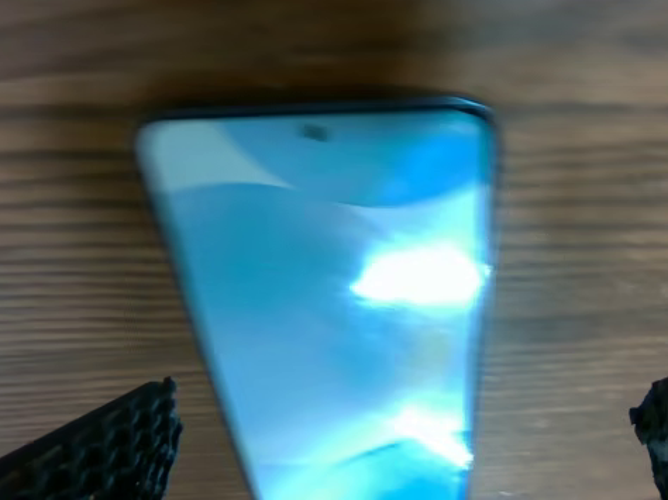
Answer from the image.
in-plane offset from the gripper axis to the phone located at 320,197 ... 1.6 cm to the left, 3.8 cm up
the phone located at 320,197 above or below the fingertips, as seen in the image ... above
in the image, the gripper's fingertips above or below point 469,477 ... above
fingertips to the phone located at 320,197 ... 4.7 cm
